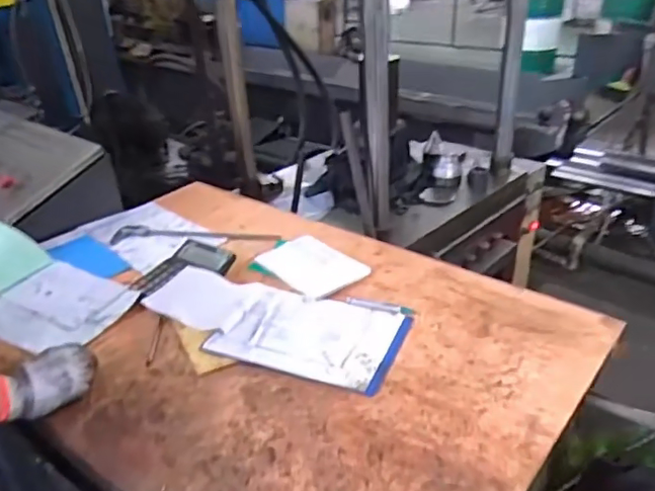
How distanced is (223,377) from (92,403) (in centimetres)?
22.1

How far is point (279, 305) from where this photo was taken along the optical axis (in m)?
1.118

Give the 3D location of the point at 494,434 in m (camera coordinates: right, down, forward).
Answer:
(0.238, 0.269, 0.804)

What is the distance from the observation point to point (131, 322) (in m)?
1.149

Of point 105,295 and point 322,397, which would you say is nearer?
point 322,397

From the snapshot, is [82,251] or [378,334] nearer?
[378,334]

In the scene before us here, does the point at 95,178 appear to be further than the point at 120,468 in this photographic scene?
Yes

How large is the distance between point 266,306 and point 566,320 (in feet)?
1.843

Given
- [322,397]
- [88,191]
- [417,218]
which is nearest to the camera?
[322,397]

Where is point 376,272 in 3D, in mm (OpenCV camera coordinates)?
(105, 59, 1226)

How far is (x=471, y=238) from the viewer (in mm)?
2025

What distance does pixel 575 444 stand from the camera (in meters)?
0.943

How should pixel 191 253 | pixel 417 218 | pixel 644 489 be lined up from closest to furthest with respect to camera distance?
pixel 644 489
pixel 191 253
pixel 417 218

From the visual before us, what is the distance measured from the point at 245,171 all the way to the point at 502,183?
92.8cm

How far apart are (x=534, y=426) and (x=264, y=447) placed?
38.7 centimetres

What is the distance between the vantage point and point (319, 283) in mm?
1189

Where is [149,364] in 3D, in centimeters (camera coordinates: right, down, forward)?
(-32.1, 21.6, 102.0)

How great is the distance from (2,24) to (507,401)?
2215 mm

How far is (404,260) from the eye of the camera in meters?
1.274

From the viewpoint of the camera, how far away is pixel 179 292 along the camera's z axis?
45.90 inches

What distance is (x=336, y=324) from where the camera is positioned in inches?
41.68

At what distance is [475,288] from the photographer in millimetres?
1147

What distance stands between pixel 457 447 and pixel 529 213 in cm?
176.0
